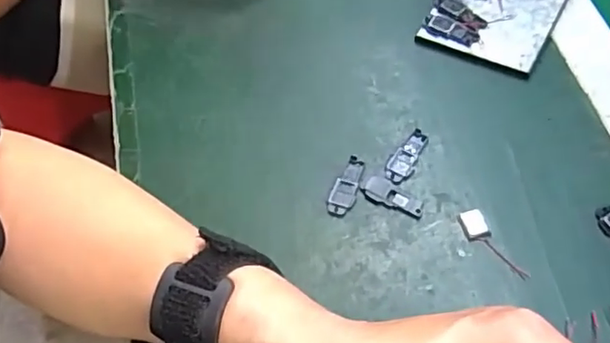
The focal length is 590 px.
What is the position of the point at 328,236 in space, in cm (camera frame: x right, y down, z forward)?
(1.4, 3.8, 34.0)

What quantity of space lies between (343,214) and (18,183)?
17.0 cm

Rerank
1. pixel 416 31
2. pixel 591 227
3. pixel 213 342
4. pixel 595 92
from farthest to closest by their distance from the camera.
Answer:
pixel 416 31
pixel 595 92
pixel 591 227
pixel 213 342

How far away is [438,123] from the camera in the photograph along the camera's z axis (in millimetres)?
372

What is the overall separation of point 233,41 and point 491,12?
0.18m

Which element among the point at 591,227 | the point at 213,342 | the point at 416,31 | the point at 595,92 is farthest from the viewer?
the point at 416,31

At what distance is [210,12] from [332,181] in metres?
0.18

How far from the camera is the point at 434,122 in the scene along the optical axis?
37.3cm

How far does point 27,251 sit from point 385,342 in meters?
0.18

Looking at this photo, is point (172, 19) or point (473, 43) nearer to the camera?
point (473, 43)

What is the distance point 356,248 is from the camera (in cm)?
33.3

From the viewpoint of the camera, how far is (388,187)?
0.35 metres

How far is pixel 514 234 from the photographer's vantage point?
0.33 m

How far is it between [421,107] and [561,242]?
0.398ft

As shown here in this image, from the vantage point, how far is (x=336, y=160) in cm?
36.2

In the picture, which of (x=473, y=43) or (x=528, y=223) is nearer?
(x=528, y=223)

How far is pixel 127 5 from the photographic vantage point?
0.46 meters

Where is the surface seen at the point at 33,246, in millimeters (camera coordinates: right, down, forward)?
(-127, 35, 286)

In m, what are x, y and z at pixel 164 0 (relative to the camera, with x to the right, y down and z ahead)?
(-0.106, -0.129, 0.458)

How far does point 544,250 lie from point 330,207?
0.405 ft

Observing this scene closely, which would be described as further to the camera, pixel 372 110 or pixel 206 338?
pixel 372 110

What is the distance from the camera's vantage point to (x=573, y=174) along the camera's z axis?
341 millimetres

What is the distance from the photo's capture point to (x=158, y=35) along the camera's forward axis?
439 mm
